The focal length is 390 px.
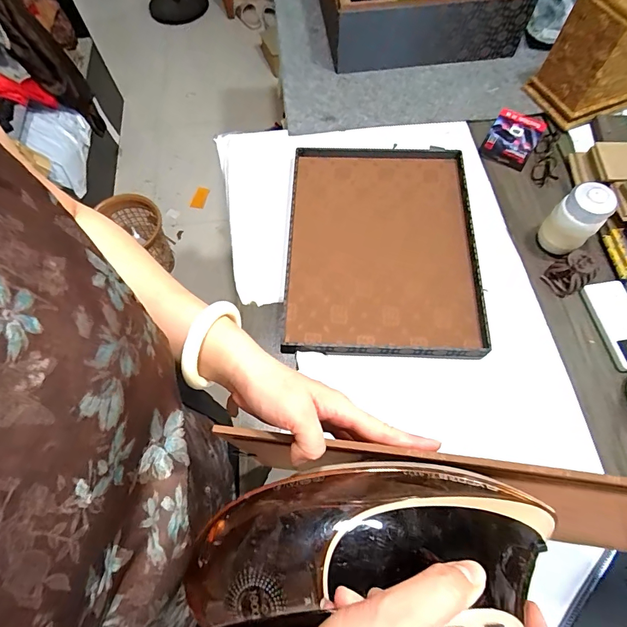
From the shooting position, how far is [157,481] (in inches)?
9.53

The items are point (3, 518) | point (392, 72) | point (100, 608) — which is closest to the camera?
point (3, 518)

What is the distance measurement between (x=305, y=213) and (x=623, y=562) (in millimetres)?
819

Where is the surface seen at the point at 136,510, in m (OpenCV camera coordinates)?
(-0.103, 0.114, 0.227)

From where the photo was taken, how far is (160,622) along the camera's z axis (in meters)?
0.255

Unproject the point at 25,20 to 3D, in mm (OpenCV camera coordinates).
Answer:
(-848, -864, 1153)

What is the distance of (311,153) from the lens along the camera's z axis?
2.779ft

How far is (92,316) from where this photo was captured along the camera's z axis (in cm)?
19.2

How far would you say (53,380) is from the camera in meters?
0.168

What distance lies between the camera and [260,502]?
0.276 metres

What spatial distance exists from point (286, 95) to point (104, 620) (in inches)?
38.97

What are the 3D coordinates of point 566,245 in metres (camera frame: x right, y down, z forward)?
(0.470, -0.126, 0.727)

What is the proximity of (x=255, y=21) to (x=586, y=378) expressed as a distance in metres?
2.592

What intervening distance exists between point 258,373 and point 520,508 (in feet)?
0.680

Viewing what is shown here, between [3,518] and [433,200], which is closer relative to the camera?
[3,518]

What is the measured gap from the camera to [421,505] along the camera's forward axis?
10.29 inches

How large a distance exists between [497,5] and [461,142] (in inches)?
12.58

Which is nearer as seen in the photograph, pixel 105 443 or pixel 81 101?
pixel 105 443

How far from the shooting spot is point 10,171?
0.611 ft

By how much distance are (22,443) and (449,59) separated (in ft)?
3.788

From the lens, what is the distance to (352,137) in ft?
2.836

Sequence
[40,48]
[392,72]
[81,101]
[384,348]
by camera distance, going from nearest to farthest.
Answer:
[384,348] < [392,72] < [40,48] < [81,101]

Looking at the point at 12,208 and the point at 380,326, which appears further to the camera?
the point at 380,326
